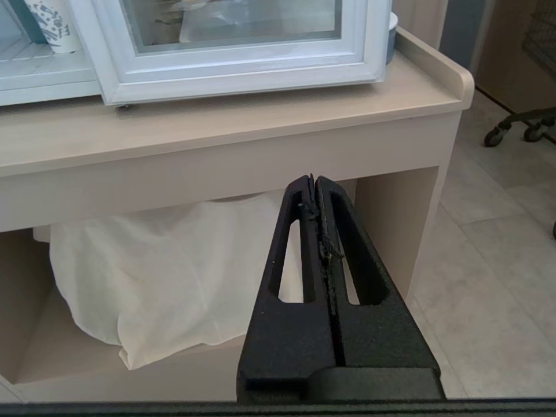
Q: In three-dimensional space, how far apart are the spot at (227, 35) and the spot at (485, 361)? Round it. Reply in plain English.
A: From the spot at (227, 35) to the spot at (485, 361) it is 115 centimeters.
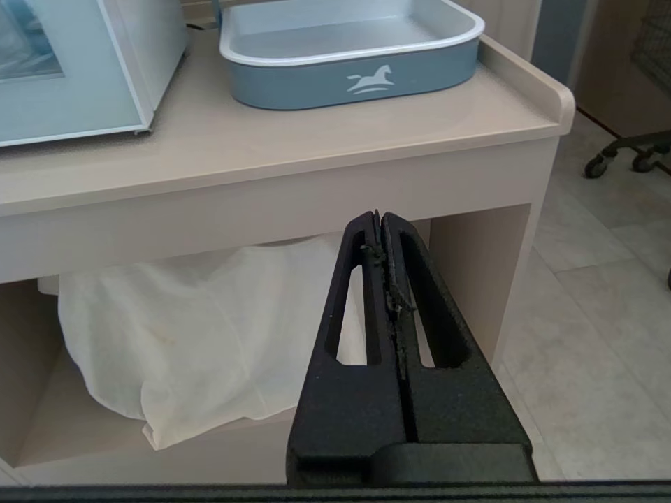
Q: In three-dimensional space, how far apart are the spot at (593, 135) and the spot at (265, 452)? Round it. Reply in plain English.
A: From the spot at (593, 135) to the spot at (265, 452) it is 204 centimeters.
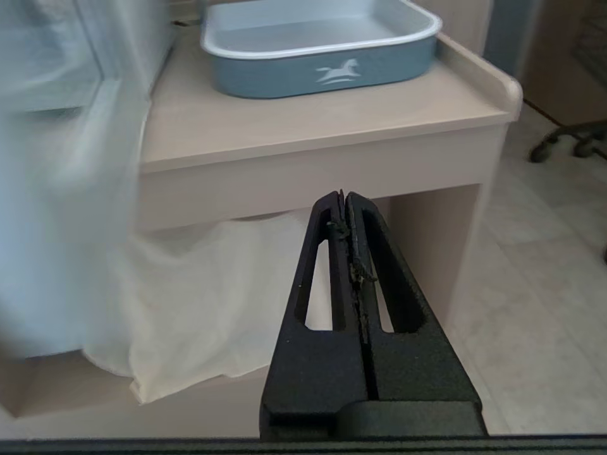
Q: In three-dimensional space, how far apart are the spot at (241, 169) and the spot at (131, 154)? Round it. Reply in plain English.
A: From the spot at (241, 169) to the spot at (131, 154) it is 12 centimeters.
